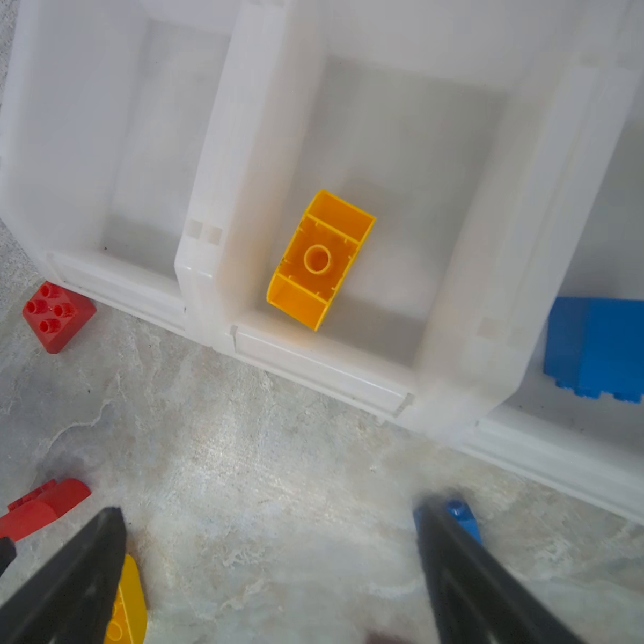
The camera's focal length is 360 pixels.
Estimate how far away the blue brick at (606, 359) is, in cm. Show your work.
Real span ~ 3.9 cm
Endpoints: (603, 393), (612, 299)
Span in pixels = sqrt((612 - 603)**2 + (393 - 299)**2) = 94 px
Depth = focal length * real span / span in pixels = 360 * 3.9 / 94 = 14.9 cm
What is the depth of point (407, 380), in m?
0.178
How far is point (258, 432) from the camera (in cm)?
23.7
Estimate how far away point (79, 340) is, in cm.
26.7
